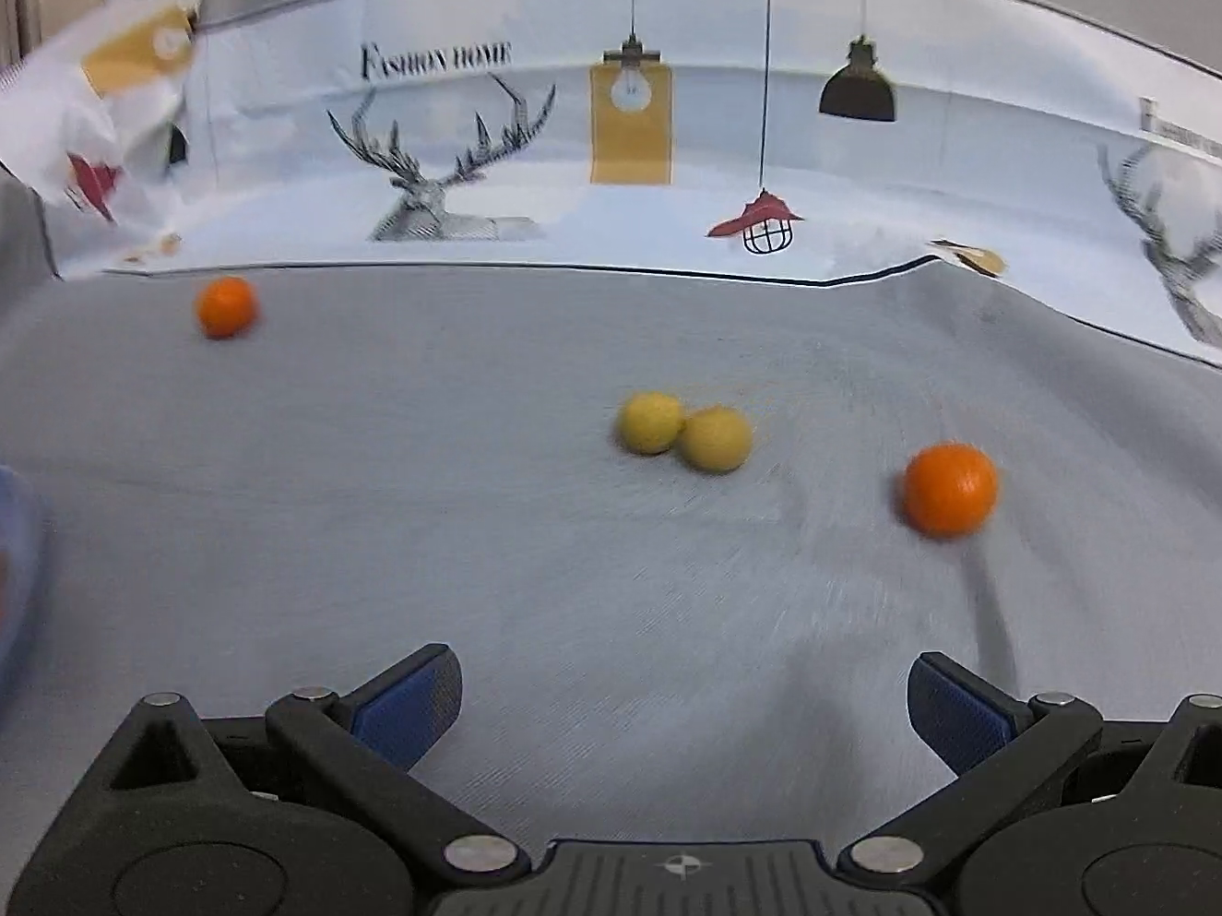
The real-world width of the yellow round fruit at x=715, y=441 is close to 3 cm.
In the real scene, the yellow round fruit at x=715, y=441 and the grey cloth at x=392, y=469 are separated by 13 cm, point to point.
